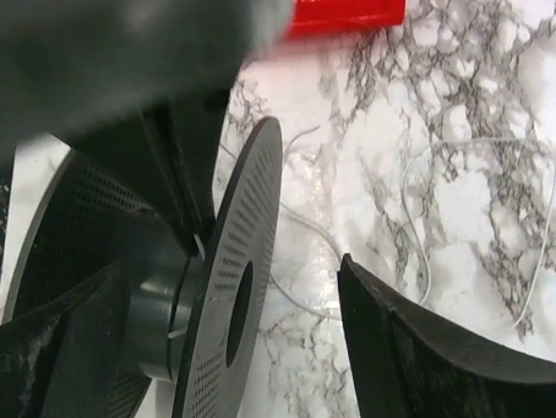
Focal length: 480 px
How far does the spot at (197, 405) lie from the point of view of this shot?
6.7 inches
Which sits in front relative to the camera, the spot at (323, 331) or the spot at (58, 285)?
the spot at (58, 285)
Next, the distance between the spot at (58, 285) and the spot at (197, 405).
2.6 inches
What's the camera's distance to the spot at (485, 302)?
13.4 inches
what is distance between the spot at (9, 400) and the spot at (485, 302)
12.9 inches
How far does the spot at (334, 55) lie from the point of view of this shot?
16.4 inches
